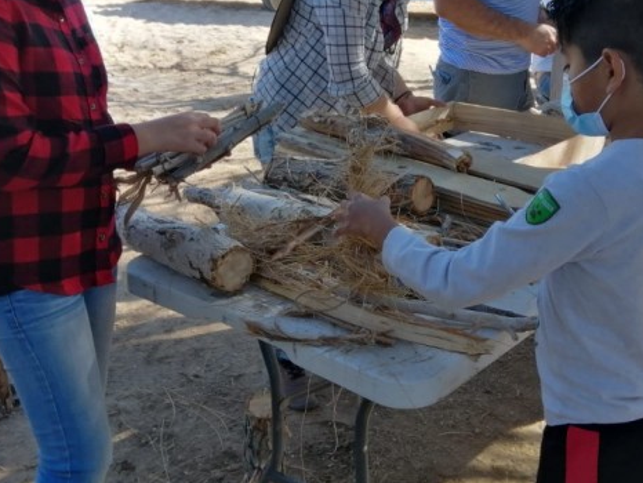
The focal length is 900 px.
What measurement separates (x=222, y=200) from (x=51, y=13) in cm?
98

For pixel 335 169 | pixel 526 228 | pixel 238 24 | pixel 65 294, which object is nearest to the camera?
pixel 526 228

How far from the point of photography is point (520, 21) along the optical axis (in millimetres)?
3964

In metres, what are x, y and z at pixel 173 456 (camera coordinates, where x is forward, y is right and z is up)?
(3.41, -0.54, -0.79)

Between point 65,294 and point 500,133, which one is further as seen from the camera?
point 500,133

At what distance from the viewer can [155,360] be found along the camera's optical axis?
4.09 m

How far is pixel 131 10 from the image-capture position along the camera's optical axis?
44.9ft

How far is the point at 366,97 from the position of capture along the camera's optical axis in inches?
120

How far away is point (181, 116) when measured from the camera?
6.83 ft

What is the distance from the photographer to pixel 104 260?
210cm

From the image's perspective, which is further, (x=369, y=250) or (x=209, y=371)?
(x=209, y=371)

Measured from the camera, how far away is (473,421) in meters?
3.64

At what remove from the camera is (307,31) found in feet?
10.2

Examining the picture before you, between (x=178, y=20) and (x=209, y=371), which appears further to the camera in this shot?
(x=178, y=20)

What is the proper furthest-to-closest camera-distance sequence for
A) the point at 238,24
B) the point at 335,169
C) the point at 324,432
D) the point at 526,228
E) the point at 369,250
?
the point at 238,24, the point at 324,432, the point at 335,169, the point at 369,250, the point at 526,228

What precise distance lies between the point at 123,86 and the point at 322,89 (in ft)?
20.6

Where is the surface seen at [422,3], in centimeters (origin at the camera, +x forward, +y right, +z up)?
(1336, 154, 360)

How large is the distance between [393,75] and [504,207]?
3.22 feet

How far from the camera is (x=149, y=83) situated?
9244 mm

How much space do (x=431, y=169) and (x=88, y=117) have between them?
1344 millimetres

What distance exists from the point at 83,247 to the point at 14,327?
0.72 feet

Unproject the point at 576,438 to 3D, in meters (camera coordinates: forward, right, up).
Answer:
(1.71, 0.48, -0.37)

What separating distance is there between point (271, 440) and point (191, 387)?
3.65ft
